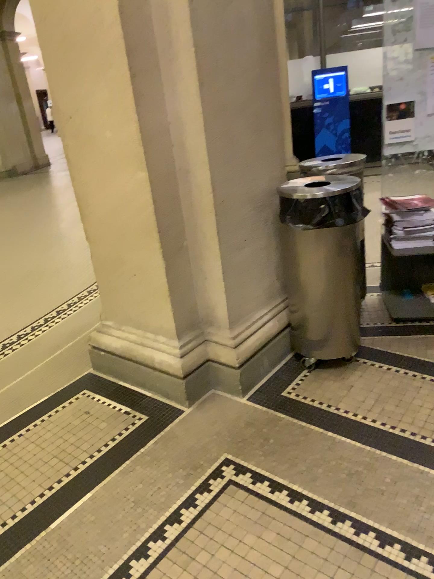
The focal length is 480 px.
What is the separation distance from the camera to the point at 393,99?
105 inches

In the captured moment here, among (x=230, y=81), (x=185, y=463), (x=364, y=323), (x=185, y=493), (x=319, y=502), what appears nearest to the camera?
(x=319, y=502)

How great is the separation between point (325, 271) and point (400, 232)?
70cm

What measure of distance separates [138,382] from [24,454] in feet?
1.97

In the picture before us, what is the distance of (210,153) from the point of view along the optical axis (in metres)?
2.02

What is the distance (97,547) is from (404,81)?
2648mm

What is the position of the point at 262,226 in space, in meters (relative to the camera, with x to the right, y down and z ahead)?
(0.23, -0.28, 2.39)

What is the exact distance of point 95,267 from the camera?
2.44 meters

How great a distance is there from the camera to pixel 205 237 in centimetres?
216

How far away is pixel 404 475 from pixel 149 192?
1.47 metres

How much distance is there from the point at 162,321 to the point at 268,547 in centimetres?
106

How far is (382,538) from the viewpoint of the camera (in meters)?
1.51

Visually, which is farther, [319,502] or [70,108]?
[70,108]

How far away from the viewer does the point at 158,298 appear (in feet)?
7.26

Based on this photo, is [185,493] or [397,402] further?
[397,402]

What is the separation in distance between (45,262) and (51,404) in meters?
2.61

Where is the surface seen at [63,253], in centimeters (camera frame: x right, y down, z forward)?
(-159, -31, 499)

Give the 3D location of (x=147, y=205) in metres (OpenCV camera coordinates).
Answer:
(-0.29, -0.33, 2.04)

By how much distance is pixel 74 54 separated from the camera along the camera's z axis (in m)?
1.98

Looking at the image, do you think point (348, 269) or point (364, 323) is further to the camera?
point (364, 323)

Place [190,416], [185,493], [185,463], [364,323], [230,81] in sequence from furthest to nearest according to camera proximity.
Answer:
[364,323] → [190,416] → [230,81] → [185,463] → [185,493]

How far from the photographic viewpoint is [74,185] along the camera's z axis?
2.31 meters

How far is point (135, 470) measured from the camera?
1912 millimetres
